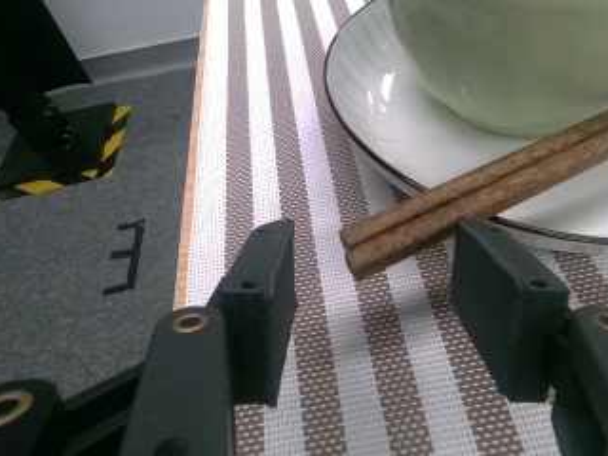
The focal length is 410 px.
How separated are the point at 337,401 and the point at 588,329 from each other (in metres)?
0.075

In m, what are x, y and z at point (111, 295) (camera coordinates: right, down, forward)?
(-0.425, 0.149, 0.942)

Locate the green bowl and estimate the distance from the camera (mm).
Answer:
[538, 57], 112 mm

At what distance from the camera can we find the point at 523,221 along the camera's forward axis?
0.136m

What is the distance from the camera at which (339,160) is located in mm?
179

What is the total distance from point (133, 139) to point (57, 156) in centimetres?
22.2

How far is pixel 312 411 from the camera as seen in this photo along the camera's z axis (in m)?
0.118

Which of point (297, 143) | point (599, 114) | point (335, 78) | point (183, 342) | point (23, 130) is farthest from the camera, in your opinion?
point (23, 130)

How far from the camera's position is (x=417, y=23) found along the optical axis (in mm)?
129

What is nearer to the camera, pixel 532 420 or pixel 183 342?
pixel 183 342

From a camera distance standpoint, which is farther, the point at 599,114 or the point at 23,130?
the point at 23,130

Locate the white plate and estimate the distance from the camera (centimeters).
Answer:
(377, 114), 17.6 centimeters

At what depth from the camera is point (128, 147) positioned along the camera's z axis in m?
1.265

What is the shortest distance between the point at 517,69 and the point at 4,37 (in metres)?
1.535

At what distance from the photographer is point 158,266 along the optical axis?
0.966 meters

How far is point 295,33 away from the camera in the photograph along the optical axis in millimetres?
256

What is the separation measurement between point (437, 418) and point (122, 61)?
65.38 inches

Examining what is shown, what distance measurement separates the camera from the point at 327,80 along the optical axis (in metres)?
0.160

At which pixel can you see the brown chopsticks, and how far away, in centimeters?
[538, 158], 10.2 centimeters

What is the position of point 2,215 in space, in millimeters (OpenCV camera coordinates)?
(-813, -34, 1169)
